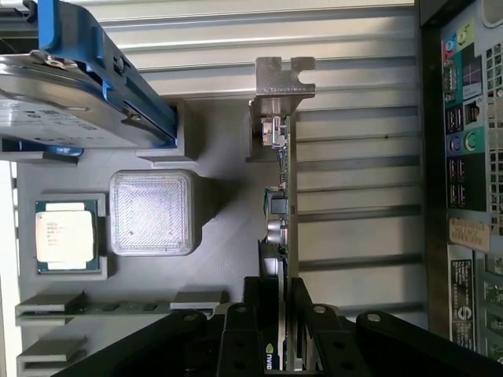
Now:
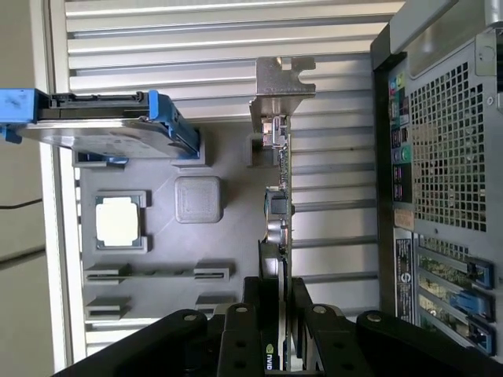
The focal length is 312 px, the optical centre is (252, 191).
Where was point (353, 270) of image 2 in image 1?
[389, 300]
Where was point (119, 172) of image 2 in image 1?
[71, 168]
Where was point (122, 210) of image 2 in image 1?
[72, 219]
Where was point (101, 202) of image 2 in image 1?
[43, 208]
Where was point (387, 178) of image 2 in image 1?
[437, 176]
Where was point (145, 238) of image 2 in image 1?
[104, 258]
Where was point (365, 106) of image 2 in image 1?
[407, 79]
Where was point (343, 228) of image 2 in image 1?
[376, 243]
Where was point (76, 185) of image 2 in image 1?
[14, 186]
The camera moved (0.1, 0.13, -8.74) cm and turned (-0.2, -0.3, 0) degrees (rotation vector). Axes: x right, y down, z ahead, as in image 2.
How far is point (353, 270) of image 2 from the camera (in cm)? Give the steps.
In image 1: (389, 300)
Lens distortion: small
Without the rotation = (389, 300) rotated by (0.2, 0.3, 0) degrees = (391, 299)
Shift in x = 391 - 353 = 38 px
Pixels from centre = 391 - 252 = 139 px
Depth = (focal length * move right - pixels from centre * move ahead) / shift = (312 * 0.1 - 139 * (-8.74)) / 38 = (31.2 - (-1214.86)) / 38 = 1246.06 / 38 = 32.8 cm
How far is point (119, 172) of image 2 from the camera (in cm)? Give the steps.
In image 1: (71, 168)
Lens distortion: small
Without the rotation = (71, 168) rotated by (0.2, 0.3, 0) degrees = (73, 167)
Shift in x = 73 - 119 = -46 px
Pixels from centre = 73 - 252 = -179 px
Depth = (focal length * move right - pixels from centre * move ahead) / shift = (312 * 0.1 - (-179) * (-8.74)) / (-46) = (31.2 - 1564.46) / (-46) = -1533.26 / (-46) = 33.3 cm
